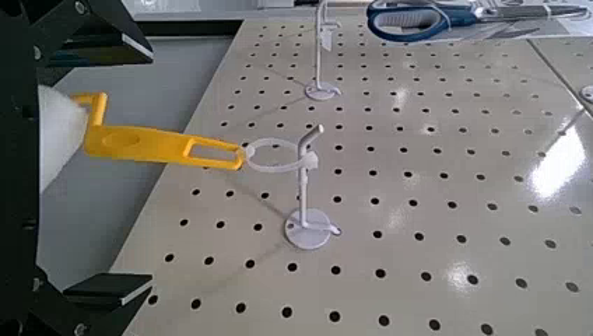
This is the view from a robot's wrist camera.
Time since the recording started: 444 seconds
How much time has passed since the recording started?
444 seconds
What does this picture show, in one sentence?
It shows a perforated board with white hooks on it, a yellow item with a white loop by the nearest hook, and scissors near the top edge.
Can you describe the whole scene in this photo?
A pale board covered in rows of dark holes has white hooks with round bases standing on it. A yellow piece with a white loop at its end reaches from the left towards the nearer hook, beside the black parts of a gripper. A pair of scissors with blue handles is at the top of the view.
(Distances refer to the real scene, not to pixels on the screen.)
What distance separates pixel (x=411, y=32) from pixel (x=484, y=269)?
Looks like 19.5cm.
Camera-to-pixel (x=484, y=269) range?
About 19.4cm.
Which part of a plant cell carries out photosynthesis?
The chloroplast
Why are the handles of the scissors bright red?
The scissors' handles are blue, not red.
